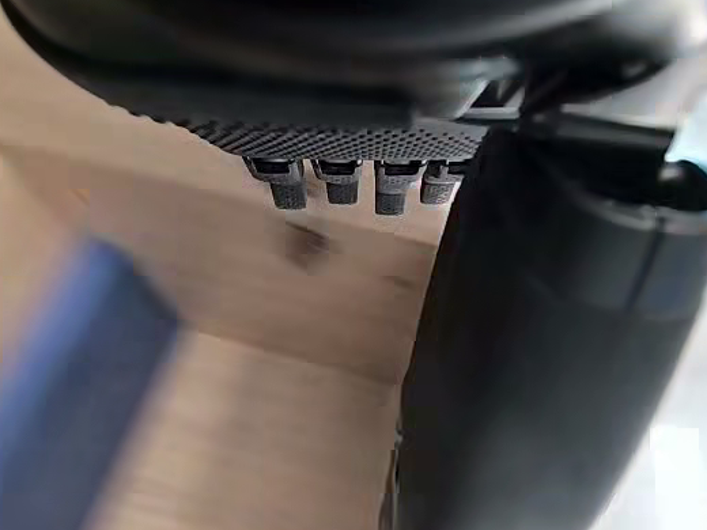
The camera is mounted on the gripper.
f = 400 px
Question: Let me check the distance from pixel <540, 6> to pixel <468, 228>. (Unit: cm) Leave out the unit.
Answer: 2.6

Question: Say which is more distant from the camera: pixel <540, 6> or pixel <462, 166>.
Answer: pixel <462, 166>

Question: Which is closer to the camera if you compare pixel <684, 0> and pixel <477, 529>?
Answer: pixel <684, 0>

